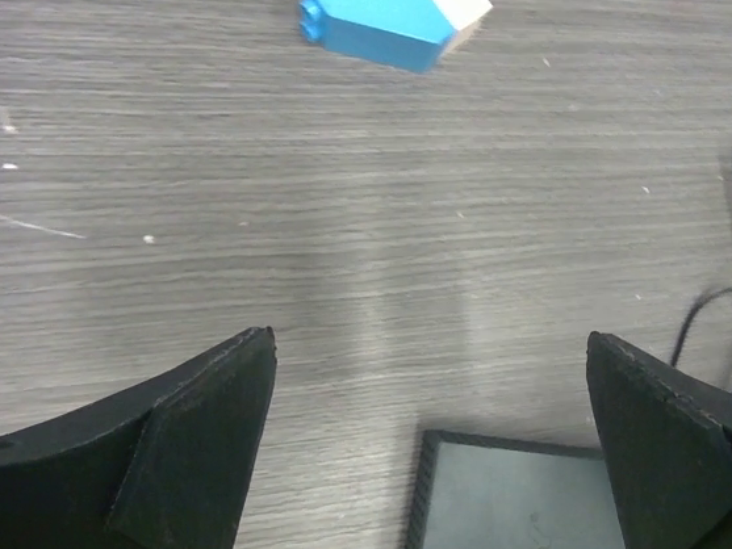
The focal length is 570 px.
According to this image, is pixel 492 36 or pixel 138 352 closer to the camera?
pixel 138 352

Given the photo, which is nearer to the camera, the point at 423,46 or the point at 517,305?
the point at 423,46

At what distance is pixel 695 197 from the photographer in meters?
0.265

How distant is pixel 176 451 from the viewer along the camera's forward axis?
3.88 inches

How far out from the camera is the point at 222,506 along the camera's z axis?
11.8cm

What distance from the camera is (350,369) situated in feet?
0.797

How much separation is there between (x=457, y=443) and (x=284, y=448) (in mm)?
71

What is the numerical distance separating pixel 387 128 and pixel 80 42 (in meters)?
0.125

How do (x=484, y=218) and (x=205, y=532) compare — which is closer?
(x=205, y=532)

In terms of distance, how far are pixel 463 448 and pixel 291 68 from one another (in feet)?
0.567

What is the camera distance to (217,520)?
4.55 inches

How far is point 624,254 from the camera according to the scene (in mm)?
259

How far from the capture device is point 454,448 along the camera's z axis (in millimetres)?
221

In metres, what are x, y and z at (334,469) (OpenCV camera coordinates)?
(-0.012, 0.082, 0.240)

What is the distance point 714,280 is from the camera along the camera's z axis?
0.866ft

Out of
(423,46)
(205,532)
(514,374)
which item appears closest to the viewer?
(205,532)

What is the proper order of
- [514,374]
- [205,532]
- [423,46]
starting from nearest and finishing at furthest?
[205,532], [423,46], [514,374]

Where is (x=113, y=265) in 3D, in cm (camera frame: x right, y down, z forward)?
(-9.7, -0.3, 23.5)

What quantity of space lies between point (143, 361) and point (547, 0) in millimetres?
240

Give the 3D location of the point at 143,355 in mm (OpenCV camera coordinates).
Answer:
(-86, 32, 234)

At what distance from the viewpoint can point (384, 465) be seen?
0.795 feet

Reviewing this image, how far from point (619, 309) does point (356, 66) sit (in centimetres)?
16.4
